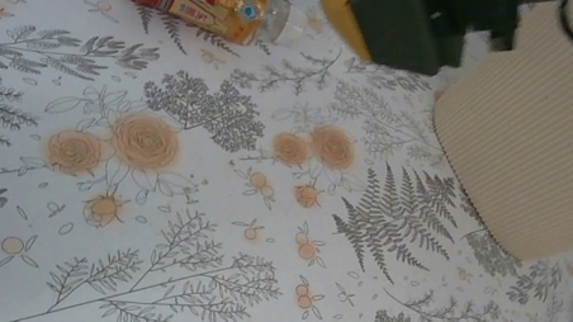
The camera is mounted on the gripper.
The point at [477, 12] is 19 centimetres above the table.
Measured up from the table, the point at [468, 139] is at 3 centimetres.
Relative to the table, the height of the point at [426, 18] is 18 centimetres.
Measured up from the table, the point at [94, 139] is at 0 centimetres.
